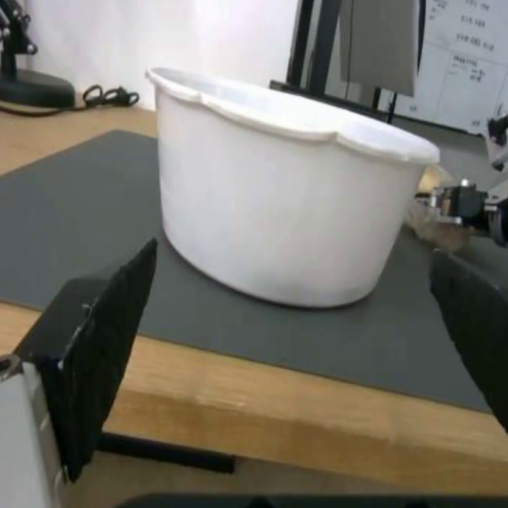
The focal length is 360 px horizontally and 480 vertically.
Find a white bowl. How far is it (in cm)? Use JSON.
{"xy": [279, 195], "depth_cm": 21.0}
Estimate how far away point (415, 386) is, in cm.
22.0
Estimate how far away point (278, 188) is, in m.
0.21
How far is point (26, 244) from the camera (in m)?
0.25
